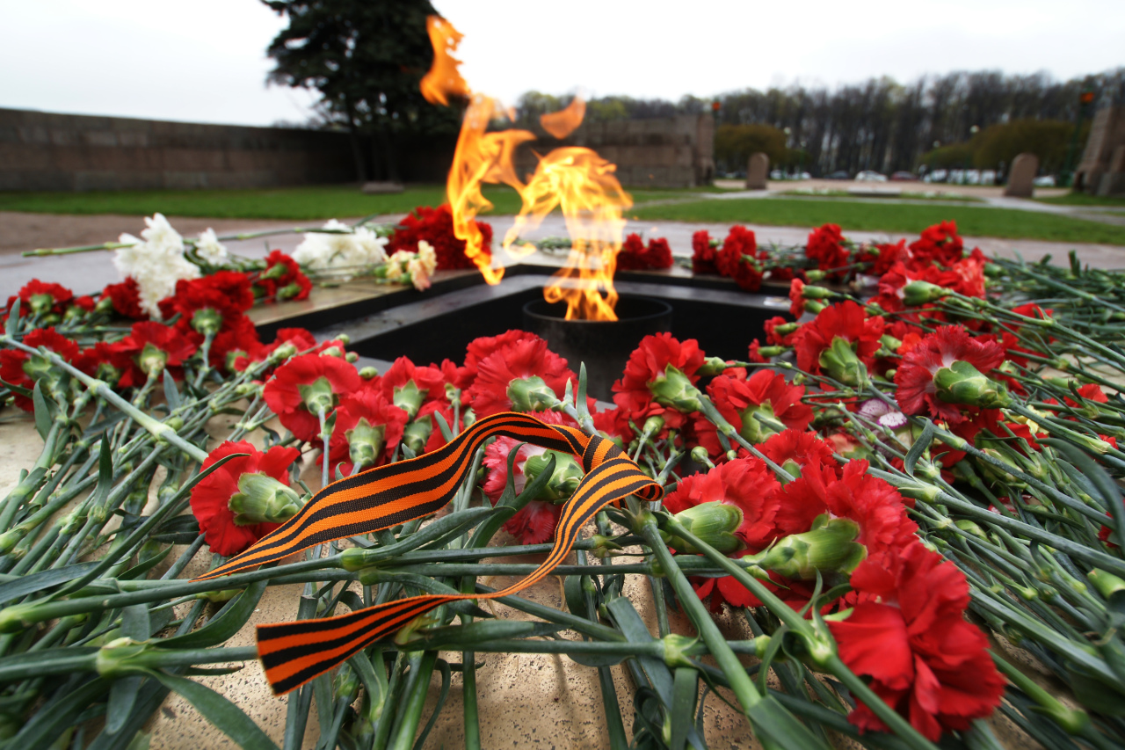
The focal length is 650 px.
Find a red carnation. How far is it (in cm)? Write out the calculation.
Location: (918, 642)
Edges: (880, 558), (954, 728)
Size in the image = √((954 - 880)² + (728 - 558)²) = 185 px
Real size ≈ 6.7 cm
Distance = focal length × real size / size in the image = 650 × 6.7 / 185 = 23.5 cm
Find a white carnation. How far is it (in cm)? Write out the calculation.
Location: (155, 263)
Edges: (152, 216), (156, 316)
Size in the image = √((156 - 152)² + (316 - 216)²) = 100 px
Real size ≈ 10.6 cm
Distance = focal length × real size / size in the image = 650 × 10.6 / 100 = 68.9 cm
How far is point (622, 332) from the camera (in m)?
0.680
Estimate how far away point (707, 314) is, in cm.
90.1
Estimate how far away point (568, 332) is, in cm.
67.8
